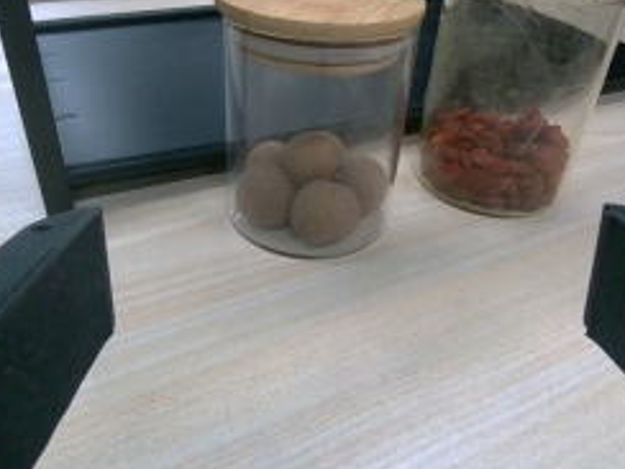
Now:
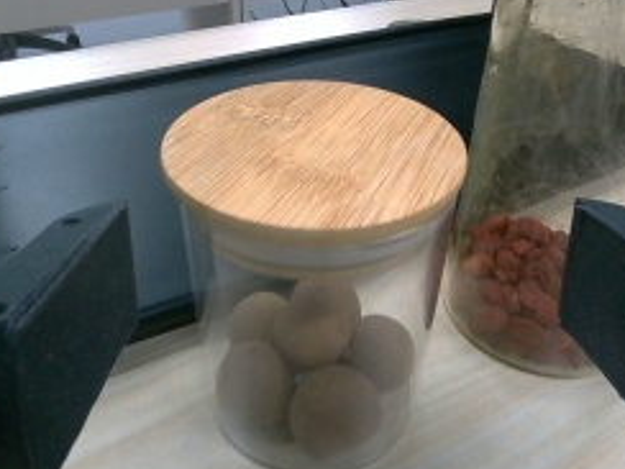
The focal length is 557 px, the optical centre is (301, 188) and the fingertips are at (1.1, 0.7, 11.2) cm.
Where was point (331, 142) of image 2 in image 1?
out of view
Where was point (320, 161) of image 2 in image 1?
[324, 0]
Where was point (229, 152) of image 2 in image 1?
out of view
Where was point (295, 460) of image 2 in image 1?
[295, 247]
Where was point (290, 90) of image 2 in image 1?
out of view
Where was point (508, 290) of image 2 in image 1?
[464, 154]
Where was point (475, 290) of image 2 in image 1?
[438, 156]
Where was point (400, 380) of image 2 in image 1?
[376, 197]
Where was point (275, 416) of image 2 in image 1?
[280, 214]
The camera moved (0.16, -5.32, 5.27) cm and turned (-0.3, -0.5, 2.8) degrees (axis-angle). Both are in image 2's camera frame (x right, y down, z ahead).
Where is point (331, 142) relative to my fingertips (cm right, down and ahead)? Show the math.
Same point in image 1: out of view, so can't triangulate
Estimated depth: about 12.3 cm
Right of the camera = (x - centre x) * depth / focal length = (331 - 301) * 12.3 / 557 = 0.7 cm
Down from the camera = (y - centre y) * depth / focal length = (142 - 188) * 12.3 / 557 = -1.0 cm
From the fingertips = (right, down, depth) - fingertips = (0.7, -1.0, 12.3) - (1.1, 0.7, 11.2) = (-0.4, -1.7, 1.1) cm
If I closed now, would that point be between the fingertips? no
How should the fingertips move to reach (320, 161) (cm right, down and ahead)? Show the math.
Same point in image 1: (324, 0)
Lens distortion: small
Without the rotation = (324, 0) rotated by (0.3, 0.5, -2.8) degrees = (320, -4)
Disparity in y = -4 - 161 = -165 px
Pixels from centre = -4 - 188 = -192 px
Depth = (focal length * move down - pixels from centre * move ahead) / disparity = (557 * (-5.32) - (-192) * 5.27) / (-165) = (-2963.24 - (-1011.84)) / (-165) = -1951.4 / (-165) = 11.8 cm
Right of the camera = (x - centre x) * depth / focal length = (320 - 301) * 11.8 / 557 = 0.4 cm
Down from the camera = (y - centre y) * depth / focal length = (161 - 188) * 11.8 / 557 = -0.6 cm
From the fingertips = (right, down, depth) - fingertips = (0.4, -0.6, 11.8) - (1.1, 0.7, 11.2) = (-0.7, -1.3, 0.6) cm
If I closed now, would that point be between the fingertips? maybe
